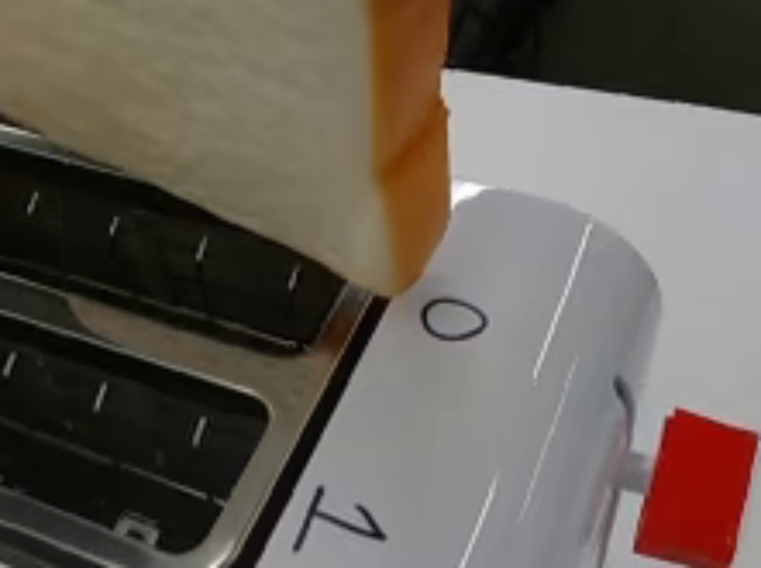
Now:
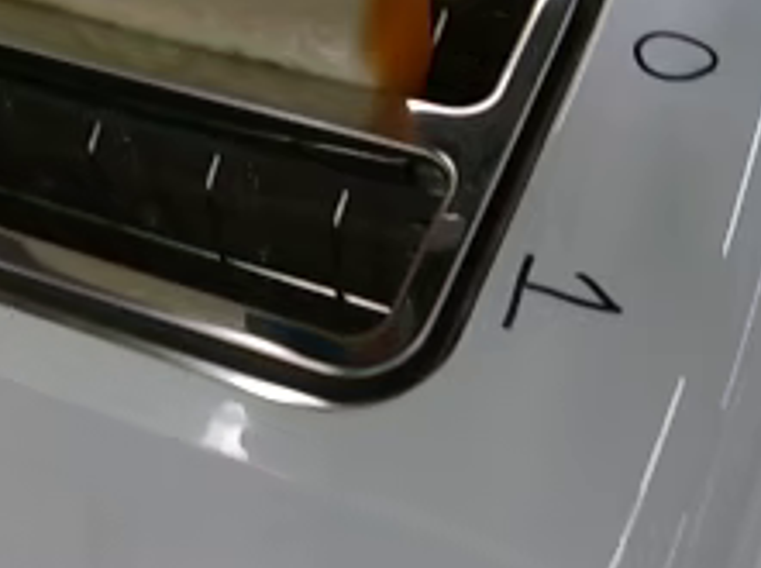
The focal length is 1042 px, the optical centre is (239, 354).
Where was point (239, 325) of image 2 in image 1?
[95, 543]
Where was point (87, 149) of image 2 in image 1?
[3, 374]
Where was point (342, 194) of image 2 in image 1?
[200, 420]
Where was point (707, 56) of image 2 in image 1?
[479, 319]
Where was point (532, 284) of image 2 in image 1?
[320, 512]
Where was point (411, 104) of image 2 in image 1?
[248, 355]
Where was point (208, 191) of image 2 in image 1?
[95, 413]
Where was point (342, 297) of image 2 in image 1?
[213, 495]
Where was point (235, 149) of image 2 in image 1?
[121, 380]
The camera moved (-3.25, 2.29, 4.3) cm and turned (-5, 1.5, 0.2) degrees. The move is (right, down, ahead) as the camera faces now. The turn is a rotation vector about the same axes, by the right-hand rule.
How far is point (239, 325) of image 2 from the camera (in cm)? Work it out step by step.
In image 1: (95, 543)
Lens distortion: small
Corrected for the turn = (95, 543) rotated by (5, -1.5, -0.2) degrees = (69, 451)
Parallax in x = 69 - 239 = -170 px
Pixels from centre = 69 - 239 = -170 px
Depth = (focal length · move right - pixels from centre · move ahead) / parallax = (1042 · (-3.25) - (-170) · 4.3) / (-170) = (-3386.5 - (-731)) / (-170) = -2655.5 / (-170) = 15.6 cm
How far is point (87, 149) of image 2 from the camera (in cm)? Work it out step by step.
In image 1: (3, 374)
Lens distortion: small
Corrected for the turn = (3, 374) rotated by (5, -1.5, -0.2) degrees = (-26, 284)
Parallax in y = 284 - 149 = 135 px
Pixels from centre = 284 - 354 = -70 px
Depth = (focal length · move down - pixels from centre · move ahead) / parallax = (1042 · 2.29 - (-70) · 4.3) / 135 = (2386.18 - (-301)) / 135 = 2687.18 / 135 = 19.9 cm
